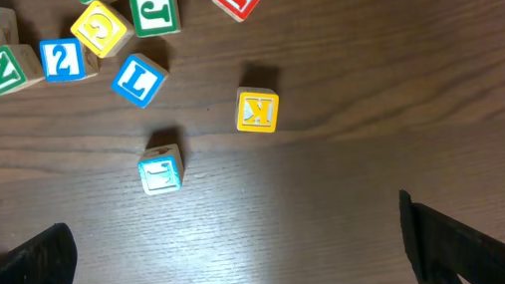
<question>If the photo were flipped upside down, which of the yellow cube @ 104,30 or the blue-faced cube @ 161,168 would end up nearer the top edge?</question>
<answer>the blue-faced cube</answer>
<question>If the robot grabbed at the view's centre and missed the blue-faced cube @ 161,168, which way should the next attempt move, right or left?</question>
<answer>left</answer>
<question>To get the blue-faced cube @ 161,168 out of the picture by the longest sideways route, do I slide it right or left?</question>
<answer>right</answer>
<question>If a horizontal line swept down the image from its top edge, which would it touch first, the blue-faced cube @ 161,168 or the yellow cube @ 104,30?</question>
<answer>the yellow cube</answer>
